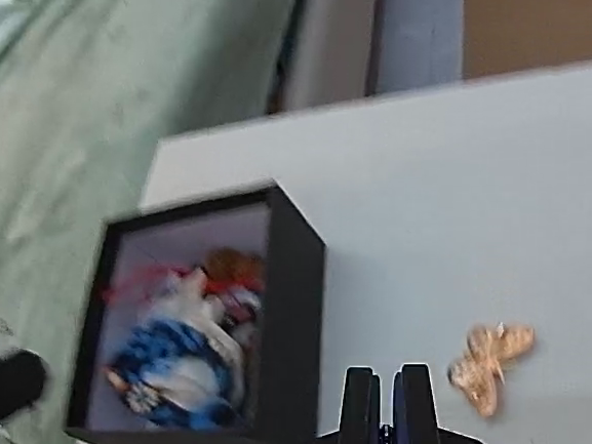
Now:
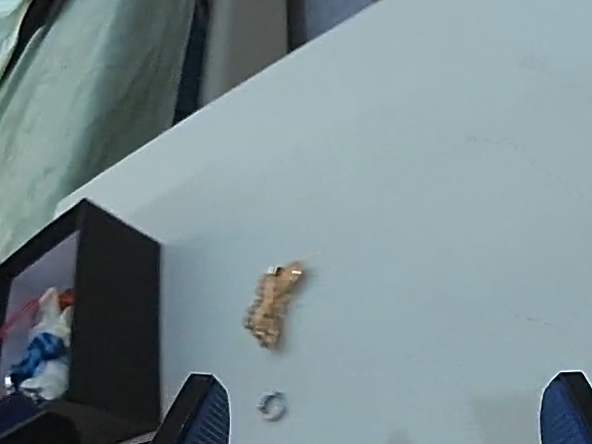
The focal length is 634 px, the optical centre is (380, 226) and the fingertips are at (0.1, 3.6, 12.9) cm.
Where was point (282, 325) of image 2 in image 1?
[502, 391]
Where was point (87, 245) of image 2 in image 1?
[276, 240]
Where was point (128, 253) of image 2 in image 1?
[302, 256]
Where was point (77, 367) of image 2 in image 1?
[252, 390]
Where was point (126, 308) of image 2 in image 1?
[294, 319]
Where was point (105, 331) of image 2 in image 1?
[277, 347]
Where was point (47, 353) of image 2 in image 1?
[184, 348]
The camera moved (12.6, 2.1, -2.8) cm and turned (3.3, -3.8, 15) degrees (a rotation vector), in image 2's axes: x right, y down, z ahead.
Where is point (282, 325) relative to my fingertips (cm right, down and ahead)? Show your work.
In image 1: (502, 391)
Lens distortion: small
With the camera's turn undone = (502, 391) rotated by (-3.3, 3.8, -15) degrees = (593, 389)
Shift in x = 593 - 282 = 311 px
Pixels from centre = 593 - 380 = 213 px
Depth = (focal length * move right - pixels from centre * move ahead) / shift = (634 * 12.6 - 213 * (-2.8)) / 311 = (7988.4 - (-596.4)) / 311 = 8584.8 / 311 = 27.6 cm
Right of the camera ≈ -4.4 cm
Down from the camera ≈ 4.4 cm
Offset = (right, down, depth) - fingertips = (-4.4, 4.4, 27.6) - (0.1, 3.6, 12.9) = (-4.5, 0.8, 14.7) cm
Between the fingers? no
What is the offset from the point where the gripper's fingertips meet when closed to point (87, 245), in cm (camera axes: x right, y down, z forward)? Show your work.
In image 1: (276, 240)
Lens distortion: too large to triangulate
Depth by eye ≈ 29.6 cm
Right of the camera ≈ -14.8 cm
Down from the camera ≈ 1.0 cm
Offset = (right, down, depth) - fingertips = (-14.8, 1.0, 29.6) - (0.1, 3.6, 12.9) = (-14.9, -2.6, 16.7) cm
Between the fingers? no
